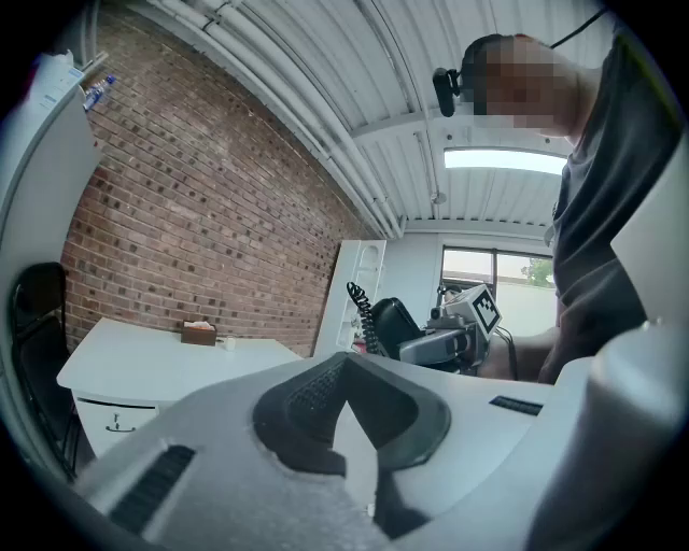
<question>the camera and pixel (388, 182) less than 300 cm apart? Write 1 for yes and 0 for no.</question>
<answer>1</answer>
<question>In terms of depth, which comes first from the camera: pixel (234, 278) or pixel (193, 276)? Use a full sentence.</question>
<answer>Between pixel (234, 278) and pixel (193, 276), the lens is nearest to pixel (193, 276).</answer>
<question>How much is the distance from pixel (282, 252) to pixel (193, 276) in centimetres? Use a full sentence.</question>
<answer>The Euclidean distance from pixel (282, 252) to pixel (193, 276) measures 71.1 cm.</answer>
